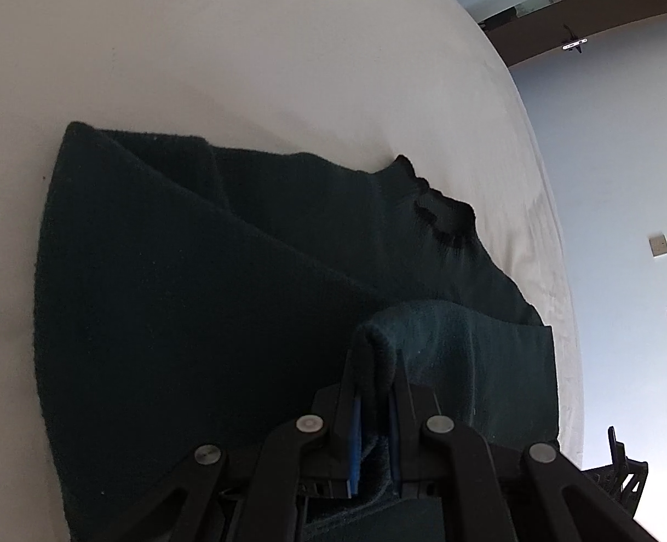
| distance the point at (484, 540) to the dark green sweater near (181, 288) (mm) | 130 |
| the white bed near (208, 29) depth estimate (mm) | 164 |
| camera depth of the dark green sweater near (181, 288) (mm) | 128 |
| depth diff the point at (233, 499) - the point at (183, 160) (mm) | -72 |
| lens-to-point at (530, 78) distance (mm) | 1600 |
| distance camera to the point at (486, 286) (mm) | 301 |
